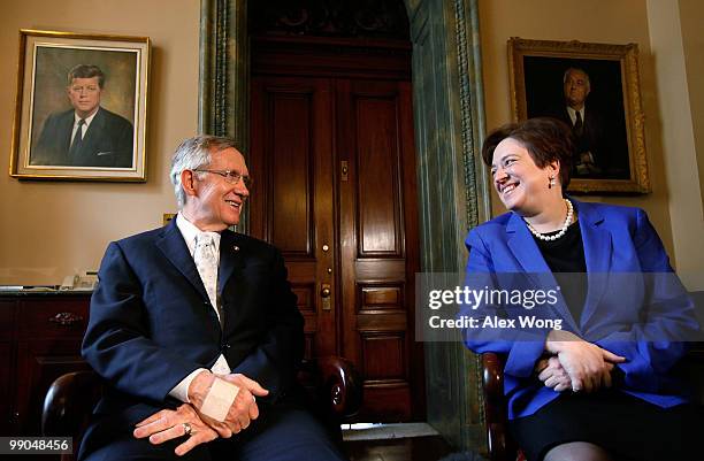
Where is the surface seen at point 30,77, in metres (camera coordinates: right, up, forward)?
(-1.76, 0.84, 2.76)

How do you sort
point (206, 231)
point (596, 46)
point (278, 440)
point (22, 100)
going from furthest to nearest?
point (596, 46) > point (22, 100) > point (206, 231) > point (278, 440)

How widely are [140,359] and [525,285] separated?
3.63 feet

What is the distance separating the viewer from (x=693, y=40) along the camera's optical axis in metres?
3.10

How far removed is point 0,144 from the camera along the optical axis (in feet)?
8.85

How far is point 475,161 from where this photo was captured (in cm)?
295

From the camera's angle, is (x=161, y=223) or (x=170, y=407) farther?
(x=161, y=223)

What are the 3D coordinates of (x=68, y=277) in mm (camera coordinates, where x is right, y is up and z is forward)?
(-1441, -240, 2564)

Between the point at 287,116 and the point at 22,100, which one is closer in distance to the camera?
the point at 22,100

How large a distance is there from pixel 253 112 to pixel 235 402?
2.69 m

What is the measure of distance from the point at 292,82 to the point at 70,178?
1691 millimetres

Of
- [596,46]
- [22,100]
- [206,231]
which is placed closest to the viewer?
[206,231]

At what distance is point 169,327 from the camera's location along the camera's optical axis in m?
1.47

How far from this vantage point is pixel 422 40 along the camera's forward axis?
359 cm

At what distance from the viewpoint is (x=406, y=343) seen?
362 centimetres

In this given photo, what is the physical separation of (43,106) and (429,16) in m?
2.41

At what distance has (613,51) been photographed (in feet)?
10.6

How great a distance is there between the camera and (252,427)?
1.38 m

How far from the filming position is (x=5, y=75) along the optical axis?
9.04 ft

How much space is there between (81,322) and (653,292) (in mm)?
2220

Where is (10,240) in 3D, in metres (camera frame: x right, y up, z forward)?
(-1.81, -0.05, 2.67)

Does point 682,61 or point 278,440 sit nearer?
point 278,440

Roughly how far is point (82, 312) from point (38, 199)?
857 millimetres
